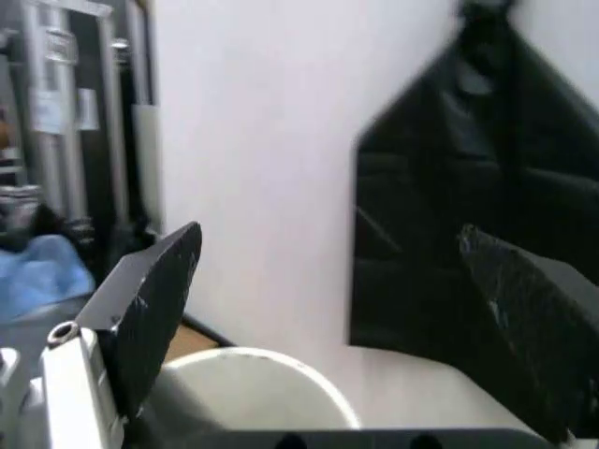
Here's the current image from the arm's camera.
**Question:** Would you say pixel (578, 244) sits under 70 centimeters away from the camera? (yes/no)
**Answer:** yes

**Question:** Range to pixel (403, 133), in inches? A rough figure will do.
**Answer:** approximately 14 inches

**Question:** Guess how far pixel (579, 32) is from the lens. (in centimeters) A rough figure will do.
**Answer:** approximately 30 centimeters

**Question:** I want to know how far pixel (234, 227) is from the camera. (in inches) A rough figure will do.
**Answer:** approximately 25 inches

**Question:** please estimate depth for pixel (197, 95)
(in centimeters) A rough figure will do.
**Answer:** approximately 65 centimeters

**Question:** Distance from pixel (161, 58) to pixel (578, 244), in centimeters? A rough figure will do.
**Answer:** approximately 77 centimeters

